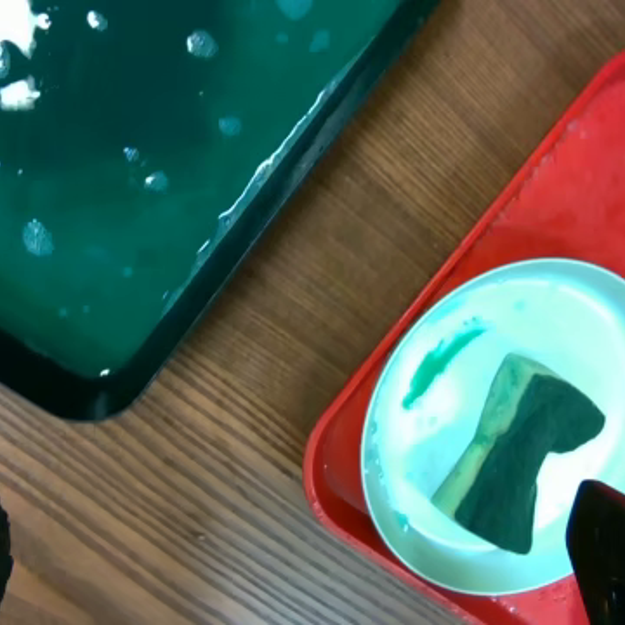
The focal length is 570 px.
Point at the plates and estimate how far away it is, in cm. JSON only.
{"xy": [601, 330], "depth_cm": 30.8}
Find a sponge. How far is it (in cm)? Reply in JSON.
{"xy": [523, 443], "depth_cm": 28.2}
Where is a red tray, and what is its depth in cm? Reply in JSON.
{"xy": [601, 174], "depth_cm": 29.2}
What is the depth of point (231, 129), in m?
0.248
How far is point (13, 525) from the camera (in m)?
0.266
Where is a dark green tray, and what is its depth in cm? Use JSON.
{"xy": [80, 191], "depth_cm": 24.0}
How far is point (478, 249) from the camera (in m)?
0.286
